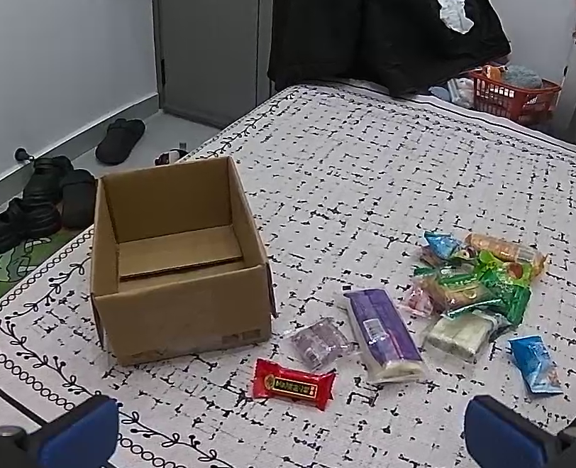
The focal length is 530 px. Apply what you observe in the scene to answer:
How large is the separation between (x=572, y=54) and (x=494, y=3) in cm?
47.6

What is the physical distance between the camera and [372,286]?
570mm

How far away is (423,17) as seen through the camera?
0.965 metres

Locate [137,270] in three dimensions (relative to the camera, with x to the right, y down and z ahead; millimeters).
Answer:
(-171, 40, 582)

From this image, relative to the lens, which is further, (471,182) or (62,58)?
(62,58)

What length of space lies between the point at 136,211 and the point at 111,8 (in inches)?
52.90

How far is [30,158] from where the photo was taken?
4.990 feet

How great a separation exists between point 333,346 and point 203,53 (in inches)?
61.37

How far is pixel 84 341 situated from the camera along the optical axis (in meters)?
0.504

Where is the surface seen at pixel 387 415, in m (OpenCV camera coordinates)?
(0.086, 0.156, 0.431)

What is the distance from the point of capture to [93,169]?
1.668 m

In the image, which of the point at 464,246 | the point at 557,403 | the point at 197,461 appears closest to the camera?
the point at 197,461

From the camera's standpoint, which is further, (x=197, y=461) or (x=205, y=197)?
(x=205, y=197)

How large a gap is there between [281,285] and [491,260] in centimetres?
23.8

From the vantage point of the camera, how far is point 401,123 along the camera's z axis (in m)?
0.885

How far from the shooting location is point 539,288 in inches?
21.90

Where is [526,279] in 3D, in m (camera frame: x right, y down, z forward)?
(0.266, 0.047, 0.545)

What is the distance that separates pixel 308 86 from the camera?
3.279ft

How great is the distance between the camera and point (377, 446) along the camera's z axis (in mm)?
406

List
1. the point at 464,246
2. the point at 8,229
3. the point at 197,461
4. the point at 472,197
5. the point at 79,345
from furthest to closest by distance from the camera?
the point at 8,229 > the point at 472,197 > the point at 464,246 > the point at 79,345 > the point at 197,461

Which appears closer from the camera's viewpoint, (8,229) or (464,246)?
(464,246)

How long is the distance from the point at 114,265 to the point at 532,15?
3.878ft

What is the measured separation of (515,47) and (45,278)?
1232mm
